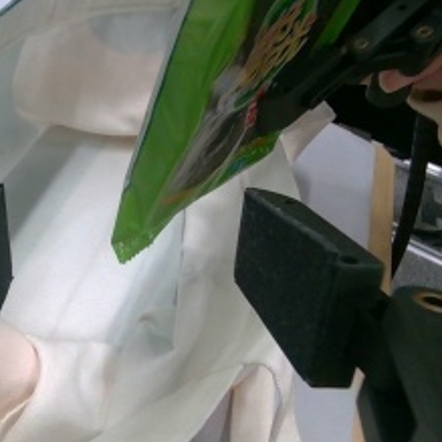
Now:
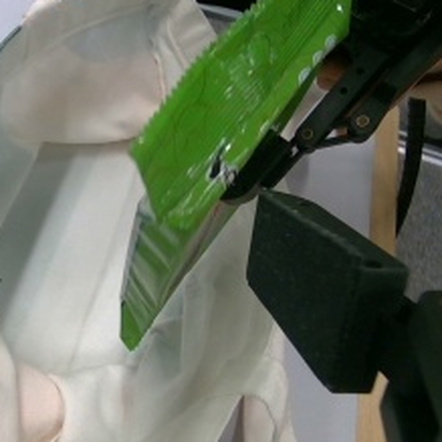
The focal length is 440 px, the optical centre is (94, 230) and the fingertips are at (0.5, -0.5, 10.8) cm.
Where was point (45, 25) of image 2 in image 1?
out of view
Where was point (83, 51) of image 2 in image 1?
[105, 36]
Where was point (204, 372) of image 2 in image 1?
[194, 359]
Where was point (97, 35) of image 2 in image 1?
[120, 23]
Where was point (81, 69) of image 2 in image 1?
[100, 55]
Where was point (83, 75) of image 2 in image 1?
[101, 61]
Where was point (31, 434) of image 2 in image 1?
out of view
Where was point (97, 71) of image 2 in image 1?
[115, 61]
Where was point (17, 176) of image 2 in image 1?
[17, 147]
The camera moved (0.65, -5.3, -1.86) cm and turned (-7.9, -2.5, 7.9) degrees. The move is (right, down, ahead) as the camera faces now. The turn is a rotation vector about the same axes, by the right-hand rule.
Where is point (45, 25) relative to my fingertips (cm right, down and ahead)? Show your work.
Match in image 1: out of view, so can't triangulate
Depth by eye ≈ 25.7 cm
Right of the camera = (x − centre x) × depth / focal length = (45 − 94) × 25.7 / 440 = -2.9 cm
Down from the camera = (y − centre y) × depth / focal length = (25 − 230) × 25.7 / 440 = -12.0 cm
Offset = (right, down, depth) − fingertips = (-2.9, -12.0, 25.7) − (0.5, -0.5, 10.8) = (-3.4, -11.5, 14.9) cm
Between the fingers? no
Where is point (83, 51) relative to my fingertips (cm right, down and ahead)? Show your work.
Match in image 1: (105, 36)
Lens distortion: small
Corrected for the turn = (105, 36) rotated by (7.9, 2.5, -7.9) degrees = (93, -43)
Shift in y = -43 − 51 = -94 px
Pixels from centre = -43 − 230 = -273 px
Depth = (focal length × move down − pixels from centre × move ahead) / shift = (440 × (-5.3) − (-273) × (-1.86)) / (-94) = (-2332 − 507.78) / (-94) = -2839.78 / (-94) = 30.2 cm
Right of the camera = (x − centre x) × depth / focal length = (83 − 94) × 30.2 / 440 = -0.8 cm
Down from the camera = (y − centre y) × depth / focal length = (51 − 230) × 30.2 / 440 = -12.3 cm
Offset = (right, down, depth) − fingertips = (-0.8, -12.3, 30.2) − (0.5, -0.5, 10.8) = (-1.3, -11.8, 19.4) cm
Between the fingers? no
